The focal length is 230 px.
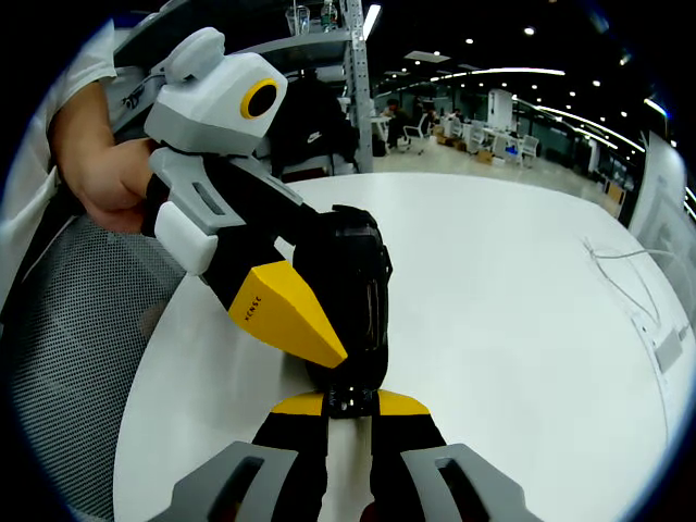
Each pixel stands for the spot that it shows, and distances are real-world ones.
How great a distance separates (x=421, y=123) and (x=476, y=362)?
4026 mm

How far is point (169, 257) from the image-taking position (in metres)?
0.232

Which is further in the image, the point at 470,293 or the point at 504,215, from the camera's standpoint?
the point at 504,215

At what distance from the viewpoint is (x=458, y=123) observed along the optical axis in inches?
123.03

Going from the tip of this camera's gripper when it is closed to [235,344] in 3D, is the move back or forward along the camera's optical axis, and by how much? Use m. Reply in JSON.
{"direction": "forward", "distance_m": 0.033}

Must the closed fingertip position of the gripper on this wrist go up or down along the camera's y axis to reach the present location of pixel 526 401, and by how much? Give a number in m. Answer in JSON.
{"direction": "down", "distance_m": 0.024}

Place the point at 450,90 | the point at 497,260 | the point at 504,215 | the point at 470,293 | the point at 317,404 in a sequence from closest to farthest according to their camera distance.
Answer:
the point at 317,404 < the point at 470,293 < the point at 497,260 < the point at 504,215 < the point at 450,90

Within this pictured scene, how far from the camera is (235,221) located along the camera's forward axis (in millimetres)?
81

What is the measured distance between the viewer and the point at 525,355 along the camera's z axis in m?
0.132

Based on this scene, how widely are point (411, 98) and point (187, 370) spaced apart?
213.52 inches

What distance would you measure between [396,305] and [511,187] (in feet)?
1.532

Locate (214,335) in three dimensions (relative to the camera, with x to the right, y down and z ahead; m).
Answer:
(-0.114, 0.050, 0.165)

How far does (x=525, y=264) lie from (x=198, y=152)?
30.8 centimetres

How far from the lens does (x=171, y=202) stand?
63 millimetres

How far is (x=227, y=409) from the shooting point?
11.8cm

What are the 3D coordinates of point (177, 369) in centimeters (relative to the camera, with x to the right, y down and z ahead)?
(-14.0, 7.6, 13.7)

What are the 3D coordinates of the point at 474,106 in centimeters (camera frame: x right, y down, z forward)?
(267.5, -367.7, 341.6)

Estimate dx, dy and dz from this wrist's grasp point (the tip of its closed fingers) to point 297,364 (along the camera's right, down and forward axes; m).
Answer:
(-0.041, -0.001, 0.022)

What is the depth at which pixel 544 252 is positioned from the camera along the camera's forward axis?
0.225 meters

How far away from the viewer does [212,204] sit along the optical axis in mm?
78

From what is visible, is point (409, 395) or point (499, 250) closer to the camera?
point (409, 395)

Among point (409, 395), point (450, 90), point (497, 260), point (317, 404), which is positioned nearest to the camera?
point (317, 404)

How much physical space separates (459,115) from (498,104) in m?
1.063

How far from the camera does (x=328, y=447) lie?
10.3 centimetres

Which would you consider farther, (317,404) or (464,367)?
(464,367)

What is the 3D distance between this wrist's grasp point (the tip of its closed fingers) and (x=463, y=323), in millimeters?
95
